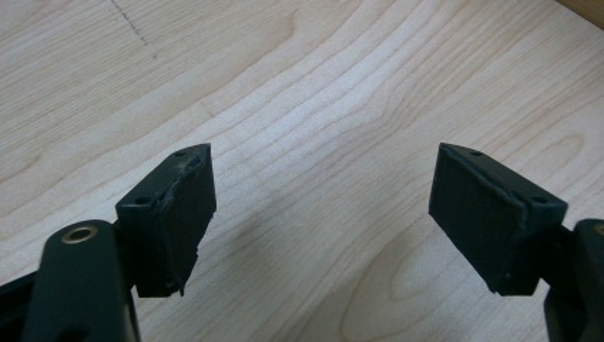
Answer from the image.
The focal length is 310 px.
farther from viewpoint point (190,251) vs point (167,317) - point (167,317)
viewer distance to point (113,158) - 5 in
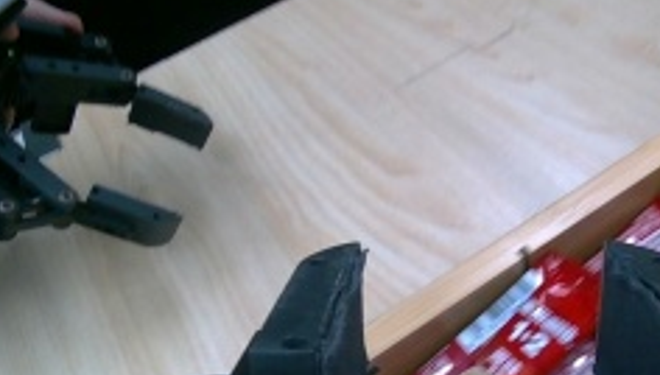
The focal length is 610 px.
farther from viewpoint point (437,306) vs point (552,188) - point (552,188)
viewer distance to point (65,278) - 14 in
